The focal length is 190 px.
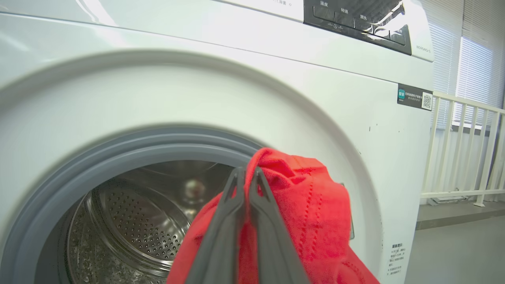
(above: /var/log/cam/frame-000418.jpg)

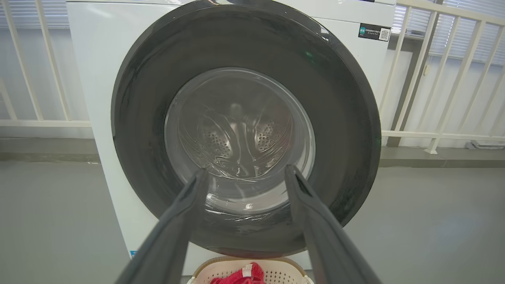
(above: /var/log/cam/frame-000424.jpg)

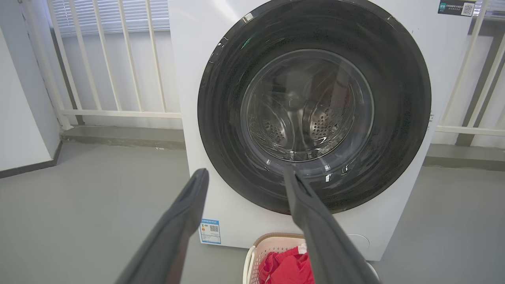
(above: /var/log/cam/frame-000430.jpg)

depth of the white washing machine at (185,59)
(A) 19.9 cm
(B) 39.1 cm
B

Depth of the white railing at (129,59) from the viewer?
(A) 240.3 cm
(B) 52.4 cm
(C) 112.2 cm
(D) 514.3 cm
C

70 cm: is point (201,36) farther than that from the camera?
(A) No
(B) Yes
A

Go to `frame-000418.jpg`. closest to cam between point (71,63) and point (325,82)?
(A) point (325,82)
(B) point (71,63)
B

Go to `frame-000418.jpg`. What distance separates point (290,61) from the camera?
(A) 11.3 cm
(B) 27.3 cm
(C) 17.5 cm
C

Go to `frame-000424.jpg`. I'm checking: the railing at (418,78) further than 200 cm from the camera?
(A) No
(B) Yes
A

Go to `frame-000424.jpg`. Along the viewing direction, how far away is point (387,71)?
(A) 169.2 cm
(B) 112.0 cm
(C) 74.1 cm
B

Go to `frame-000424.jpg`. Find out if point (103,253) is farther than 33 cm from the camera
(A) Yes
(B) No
A

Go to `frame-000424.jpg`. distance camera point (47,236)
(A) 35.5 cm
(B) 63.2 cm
B

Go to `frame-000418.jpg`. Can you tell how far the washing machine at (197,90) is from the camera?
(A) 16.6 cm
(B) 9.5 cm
A

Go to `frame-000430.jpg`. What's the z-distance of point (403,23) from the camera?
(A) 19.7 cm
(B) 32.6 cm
B

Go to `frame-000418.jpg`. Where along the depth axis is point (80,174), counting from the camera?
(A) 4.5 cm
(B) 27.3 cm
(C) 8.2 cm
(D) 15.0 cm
D

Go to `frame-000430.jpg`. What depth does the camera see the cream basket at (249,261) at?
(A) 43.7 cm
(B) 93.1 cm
A

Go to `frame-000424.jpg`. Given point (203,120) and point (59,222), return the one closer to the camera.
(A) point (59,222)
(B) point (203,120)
B

